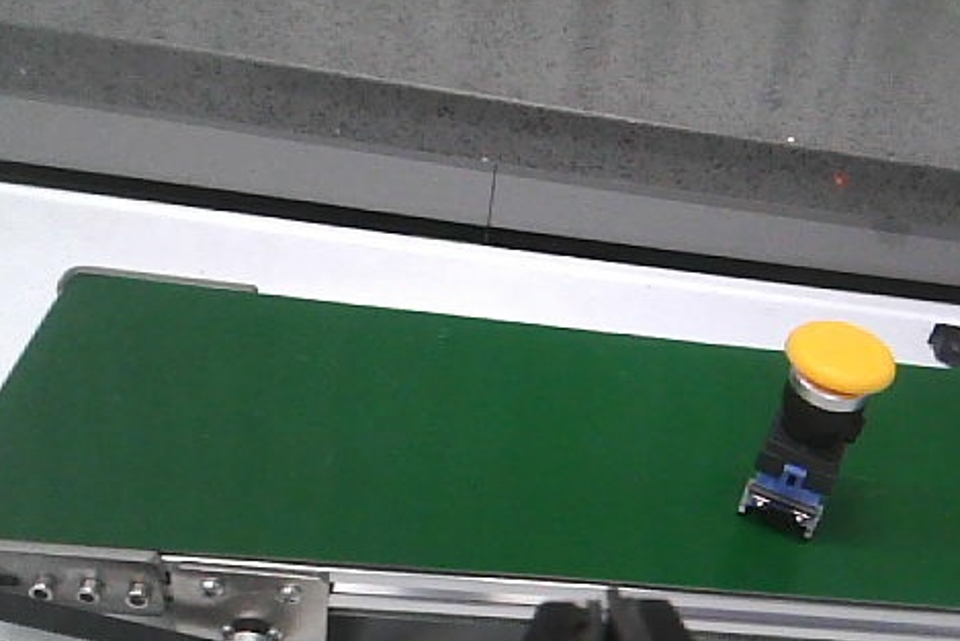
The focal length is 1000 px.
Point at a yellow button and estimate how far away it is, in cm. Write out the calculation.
Location: (836, 357)
Edge pixels: (789, 340), (894, 375)
Size in pixels = √((894 - 789)² + (375 - 340)²) = 111 px
Physical size ≈ 3.7 cm
Distance = focal length × physical size / size in pixels = 1000 × 3.7 / 111 = 33.3 cm
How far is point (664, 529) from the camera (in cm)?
37.1
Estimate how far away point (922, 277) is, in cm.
66.5
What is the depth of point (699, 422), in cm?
42.1
